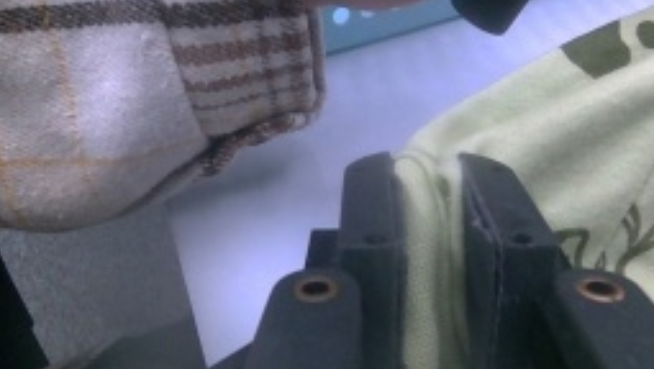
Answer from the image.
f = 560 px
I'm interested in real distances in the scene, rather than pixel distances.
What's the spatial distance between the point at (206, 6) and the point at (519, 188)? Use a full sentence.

The 3D distance between the point at (206, 6) and the point at (519, 188) comes to 11.8 cm.

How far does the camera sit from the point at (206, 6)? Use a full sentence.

The camera is separated from the point at (206, 6) by 17.0 cm.

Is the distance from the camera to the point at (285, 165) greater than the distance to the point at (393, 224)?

yes

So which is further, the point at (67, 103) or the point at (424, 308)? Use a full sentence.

Seen from the camera, of the point at (67, 103) and the point at (424, 308) the further one is the point at (67, 103).

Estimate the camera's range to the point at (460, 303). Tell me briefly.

The point at (460, 303) sits 9.2 cm from the camera.

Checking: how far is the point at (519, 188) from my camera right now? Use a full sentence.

The distance from the camera to the point at (519, 188) comes out to 9.0 cm.

